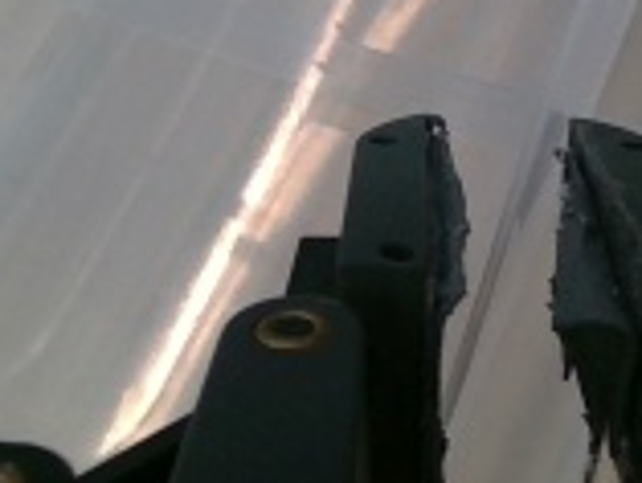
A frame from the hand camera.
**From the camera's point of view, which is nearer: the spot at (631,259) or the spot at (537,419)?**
spot at (631,259)

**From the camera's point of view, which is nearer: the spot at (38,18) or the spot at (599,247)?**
spot at (599,247)

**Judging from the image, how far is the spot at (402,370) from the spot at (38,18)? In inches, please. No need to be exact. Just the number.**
10

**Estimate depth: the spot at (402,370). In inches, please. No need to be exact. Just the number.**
3

